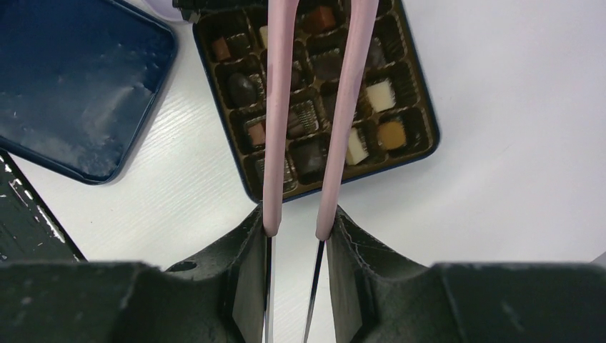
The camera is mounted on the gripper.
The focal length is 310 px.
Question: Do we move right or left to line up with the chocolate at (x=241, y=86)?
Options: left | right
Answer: left

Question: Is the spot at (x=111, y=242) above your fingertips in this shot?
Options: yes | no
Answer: no

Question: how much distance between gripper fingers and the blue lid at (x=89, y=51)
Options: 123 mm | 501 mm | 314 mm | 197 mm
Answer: 314 mm

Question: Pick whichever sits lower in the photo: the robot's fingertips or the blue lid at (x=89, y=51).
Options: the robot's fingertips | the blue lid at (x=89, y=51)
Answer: the robot's fingertips

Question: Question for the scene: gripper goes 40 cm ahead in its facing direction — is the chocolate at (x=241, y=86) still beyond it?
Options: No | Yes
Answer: No

